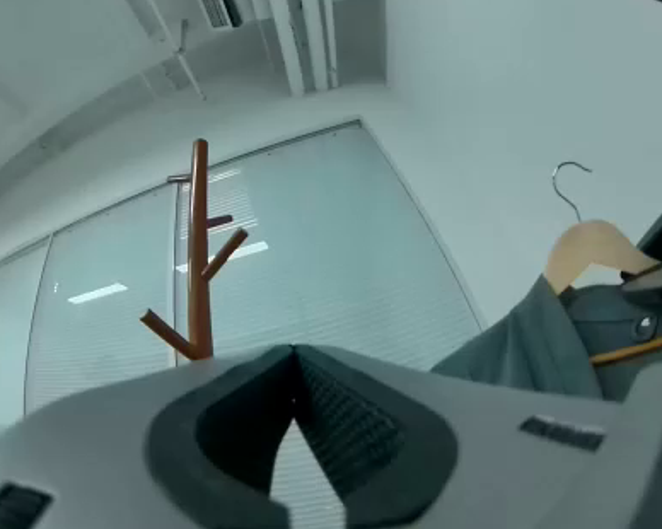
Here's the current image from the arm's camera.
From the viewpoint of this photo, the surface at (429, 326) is 76.4 cm away.
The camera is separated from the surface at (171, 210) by 97.0 cm.
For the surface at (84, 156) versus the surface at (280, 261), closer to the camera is the surface at (280, 261).
